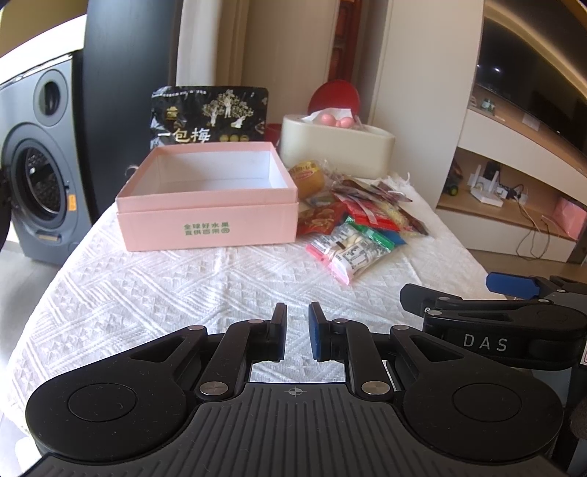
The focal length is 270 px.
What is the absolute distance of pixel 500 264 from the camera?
132.3 cm

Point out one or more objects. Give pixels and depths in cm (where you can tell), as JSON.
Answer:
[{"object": "open pink box", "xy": [207, 198], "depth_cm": 27.3}, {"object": "grey front-loading washing machine", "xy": [37, 161]}, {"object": "black snack bag", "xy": [209, 117], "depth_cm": 47.7}, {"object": "dark TV screen", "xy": [532, 84]}]

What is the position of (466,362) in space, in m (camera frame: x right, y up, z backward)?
(0.051, -0.035, -0.063)

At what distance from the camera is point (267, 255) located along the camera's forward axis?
30.4 cm

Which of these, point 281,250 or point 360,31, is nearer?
point 281,250

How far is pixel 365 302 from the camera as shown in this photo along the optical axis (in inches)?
10.25

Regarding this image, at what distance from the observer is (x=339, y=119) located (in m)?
0.522

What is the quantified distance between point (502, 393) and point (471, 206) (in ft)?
5.252

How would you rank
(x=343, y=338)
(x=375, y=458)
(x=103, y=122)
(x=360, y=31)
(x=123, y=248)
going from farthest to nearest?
(x=360, y=31) → (x=103, y=122) → (x=123, y=248) → (x=343, y=338) → (x=375, y=458)

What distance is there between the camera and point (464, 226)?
1.301m

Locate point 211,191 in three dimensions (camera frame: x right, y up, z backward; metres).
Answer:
(-0.085, 0.052, -0.270)

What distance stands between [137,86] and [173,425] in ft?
2.432

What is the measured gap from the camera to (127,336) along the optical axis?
0.614ft

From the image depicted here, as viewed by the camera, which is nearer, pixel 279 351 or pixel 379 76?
pixel 279 351

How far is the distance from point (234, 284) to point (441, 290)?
0.233 metres

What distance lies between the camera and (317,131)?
19.22 inches

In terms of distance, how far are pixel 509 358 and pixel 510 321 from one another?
0.055ft

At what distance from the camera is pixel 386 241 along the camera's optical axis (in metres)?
0.303
